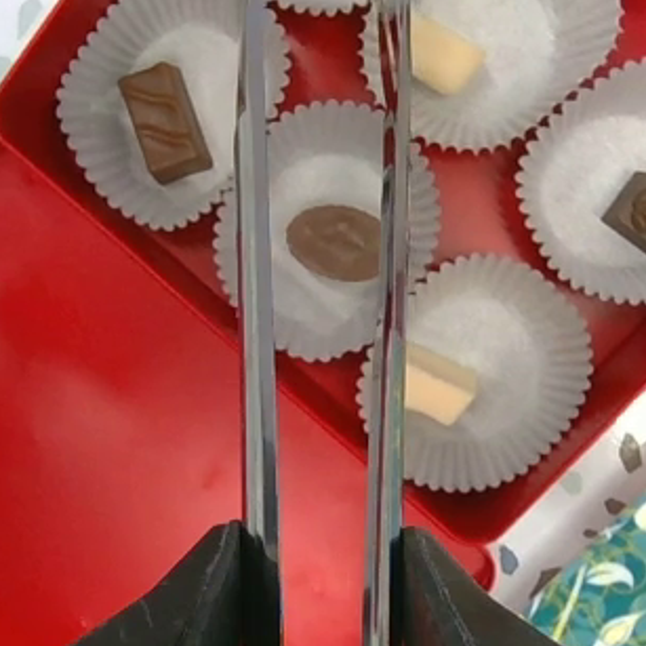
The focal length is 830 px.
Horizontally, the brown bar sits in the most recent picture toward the left.
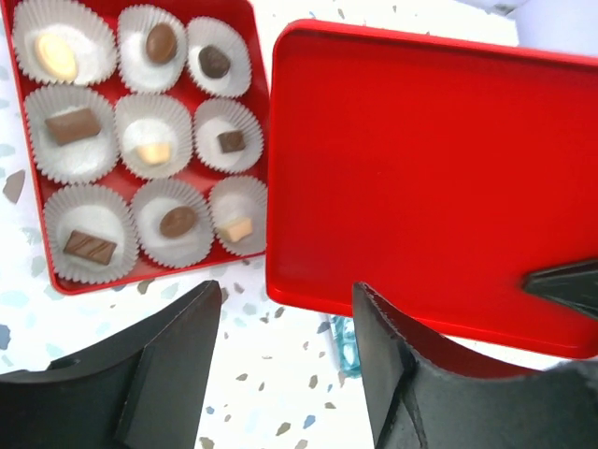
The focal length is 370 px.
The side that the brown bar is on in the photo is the left.
